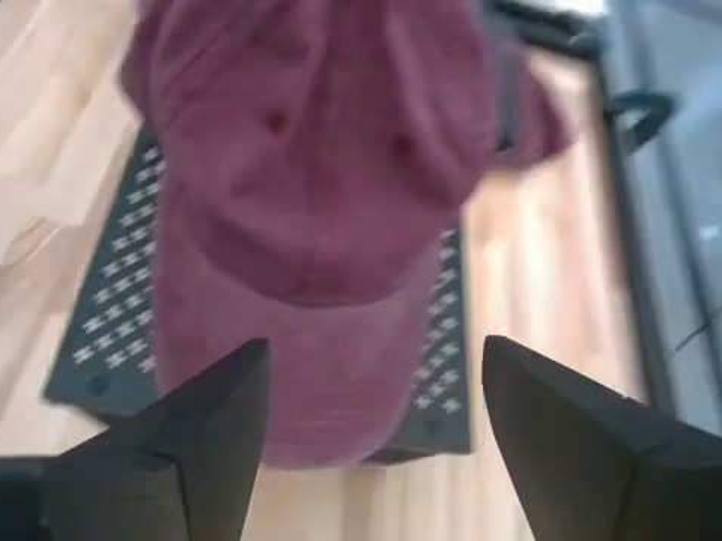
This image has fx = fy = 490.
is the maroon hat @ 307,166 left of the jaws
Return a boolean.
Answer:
true
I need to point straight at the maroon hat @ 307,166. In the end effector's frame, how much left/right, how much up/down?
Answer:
left by 2.1 centimetres, then up by 2.8 centimetres
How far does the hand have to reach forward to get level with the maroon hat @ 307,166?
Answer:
10.2 centimetres
